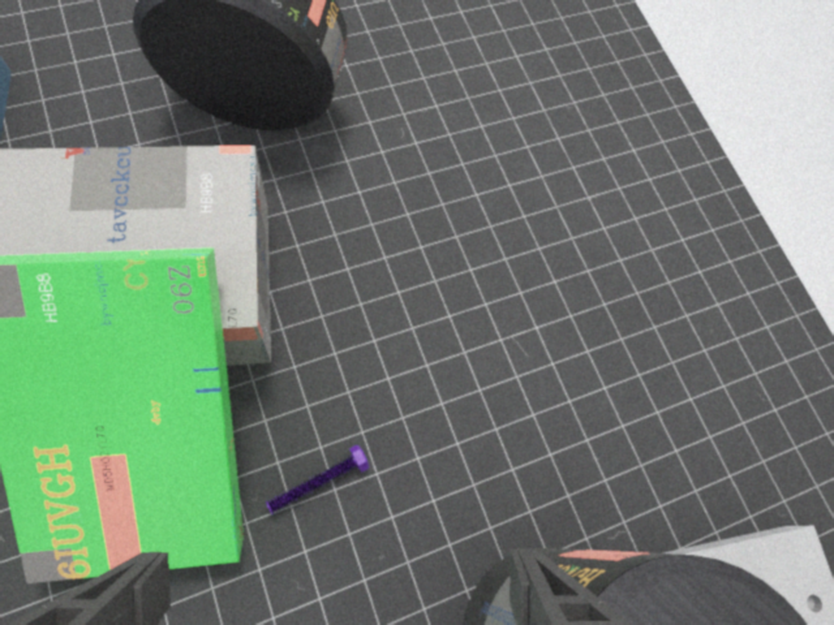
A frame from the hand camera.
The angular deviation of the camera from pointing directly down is 21 degrees.
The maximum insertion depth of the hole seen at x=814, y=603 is 0.2 in.
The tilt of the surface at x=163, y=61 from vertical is 0 degrees.
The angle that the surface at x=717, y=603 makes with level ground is 0 degrees.
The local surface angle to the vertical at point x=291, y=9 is 54 degrees.
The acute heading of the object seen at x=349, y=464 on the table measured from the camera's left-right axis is 29 degrees.
